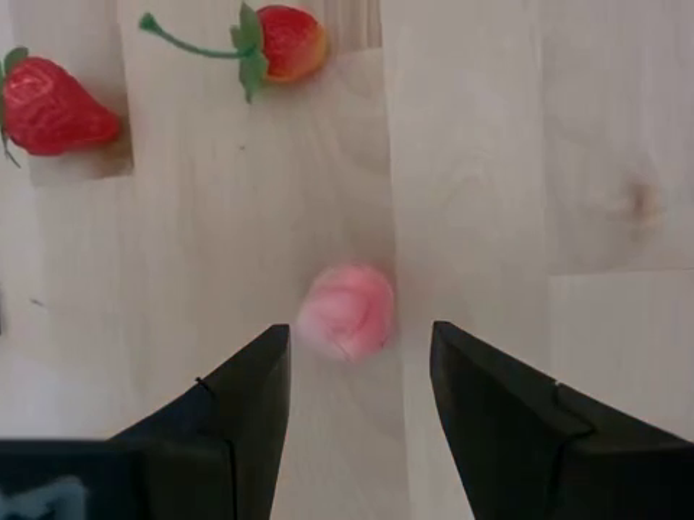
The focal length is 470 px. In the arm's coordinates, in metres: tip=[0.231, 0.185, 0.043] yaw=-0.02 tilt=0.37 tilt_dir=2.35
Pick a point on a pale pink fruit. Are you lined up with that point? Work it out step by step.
Pale pink fruit: at (346, 312)
Going straight down, the gripper lands at: (379, 312)
Error right in the picture ~ -0.009 m
Error up in the picture ~ 0.001 m
Picture right, in the arm's axes = (cos(yaw), sin(yaw)) = (cos(-0.02), sin(-0.02)) = (1.000, -0.020)
Picture up, in the arm's axes = (-sin(yaw), cos(yaw)) = (0.020, 1.000)
Move = error right * picture right + error up * picture up = -0.009 * (1.000, -0.020) + 0.001 * (0.020, 1.000) = (-0.009, 0.001) m
Target = tip + move = (0.231, 0.185) + (-0.009, 0.001) = (0.222, 0.186) m
Length of the move = sqrt((-0.009)**2 + 0.001**2) = 0.009 m
Lined up (within 0.02 m)? 0.009 < 0.02, so yes
